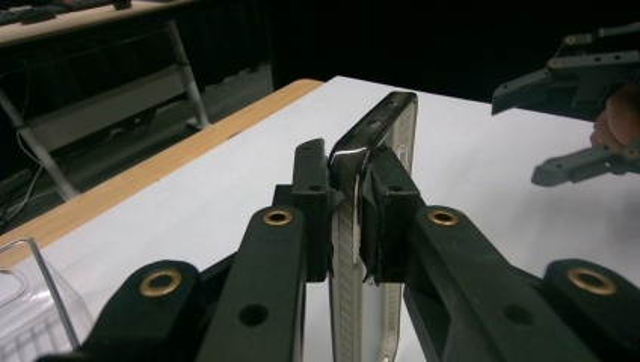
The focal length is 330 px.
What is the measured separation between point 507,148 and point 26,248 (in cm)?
57.2

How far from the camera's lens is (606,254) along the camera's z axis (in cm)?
28.1

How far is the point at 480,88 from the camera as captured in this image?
1071 mm

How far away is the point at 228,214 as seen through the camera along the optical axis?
0.36 m

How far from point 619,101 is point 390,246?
0.793ft

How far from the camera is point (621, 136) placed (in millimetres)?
217

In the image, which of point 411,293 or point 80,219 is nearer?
point 411,293

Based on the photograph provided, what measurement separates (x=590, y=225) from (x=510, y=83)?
0.17m

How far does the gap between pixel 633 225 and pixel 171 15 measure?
48.84 inches

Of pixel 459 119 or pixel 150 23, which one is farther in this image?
pixel 150 23

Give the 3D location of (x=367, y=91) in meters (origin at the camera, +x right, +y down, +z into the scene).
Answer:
(0.085, -0.161, 0.583)

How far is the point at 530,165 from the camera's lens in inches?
15.26

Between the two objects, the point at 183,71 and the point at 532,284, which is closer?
the point at 532,284

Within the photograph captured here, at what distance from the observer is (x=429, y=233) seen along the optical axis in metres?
0.07

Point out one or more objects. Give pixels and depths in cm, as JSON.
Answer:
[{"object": "case", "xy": [346, 240], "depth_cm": 9.7}]

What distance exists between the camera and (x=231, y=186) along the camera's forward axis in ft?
1.31

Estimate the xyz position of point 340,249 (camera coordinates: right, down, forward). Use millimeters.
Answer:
(6, 20, 98)

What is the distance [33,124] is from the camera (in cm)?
133.5
